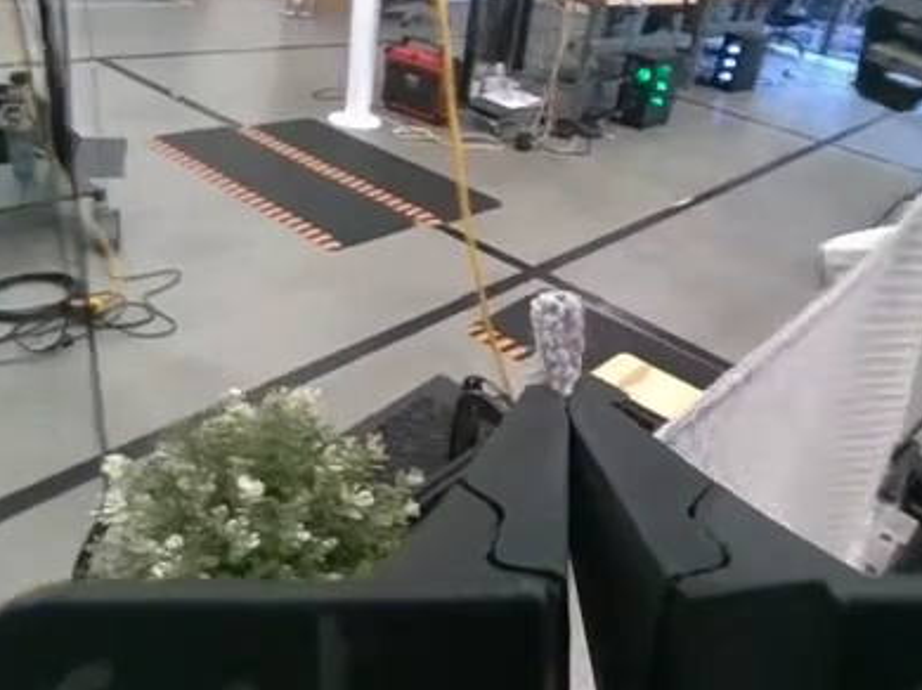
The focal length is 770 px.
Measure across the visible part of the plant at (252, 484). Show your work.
Real size ≈ 17.4 cm
Edge pixels: (107, 484), (417, 484)
Size in pixels = 417 − 107 = 310 px
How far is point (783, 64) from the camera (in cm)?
540.1
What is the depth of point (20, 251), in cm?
256.0
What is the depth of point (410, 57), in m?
4.373
